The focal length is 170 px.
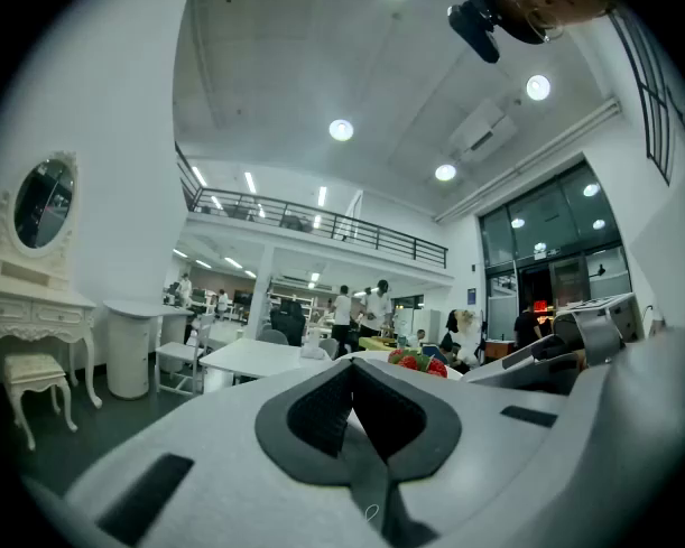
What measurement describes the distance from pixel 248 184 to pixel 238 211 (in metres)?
2.817

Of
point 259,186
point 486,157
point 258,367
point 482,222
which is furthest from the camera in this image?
point 259,186

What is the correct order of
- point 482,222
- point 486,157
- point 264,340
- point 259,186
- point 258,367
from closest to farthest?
point 258,367
point 264,340
point 486,157
point 482,222
point 259,186

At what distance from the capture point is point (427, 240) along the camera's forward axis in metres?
5.219

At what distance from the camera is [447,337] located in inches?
164.85

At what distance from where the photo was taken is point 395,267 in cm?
446.8

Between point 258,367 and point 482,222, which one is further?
point 482,222

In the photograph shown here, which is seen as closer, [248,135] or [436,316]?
[248,135]

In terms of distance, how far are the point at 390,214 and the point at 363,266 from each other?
210.2 centimetres

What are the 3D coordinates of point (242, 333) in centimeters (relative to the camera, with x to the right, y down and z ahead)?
(-266.0, 157.8, 401.8)

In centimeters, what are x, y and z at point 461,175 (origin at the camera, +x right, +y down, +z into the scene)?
(335.6, -282.2, 381.8)

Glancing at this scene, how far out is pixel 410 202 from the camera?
509.7cm

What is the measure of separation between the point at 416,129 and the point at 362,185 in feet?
7.141

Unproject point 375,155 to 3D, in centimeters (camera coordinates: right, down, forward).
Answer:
(91.9, -342.8, 425.3)

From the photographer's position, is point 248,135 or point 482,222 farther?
point 482,222

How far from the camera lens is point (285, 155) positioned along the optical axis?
412.3cm

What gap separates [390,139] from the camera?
3749 millimetres

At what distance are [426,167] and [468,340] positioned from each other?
5078mm

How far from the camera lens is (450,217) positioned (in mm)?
5035

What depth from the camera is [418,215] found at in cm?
537.8

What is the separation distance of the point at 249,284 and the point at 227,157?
4753mm

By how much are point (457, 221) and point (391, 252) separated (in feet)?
8.951

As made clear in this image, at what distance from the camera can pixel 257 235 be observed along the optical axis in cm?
369.2
